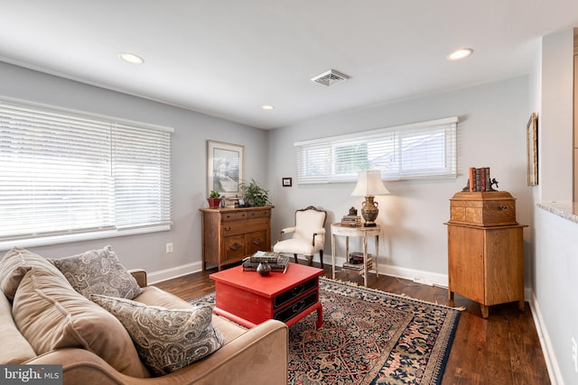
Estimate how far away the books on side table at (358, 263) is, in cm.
346.7
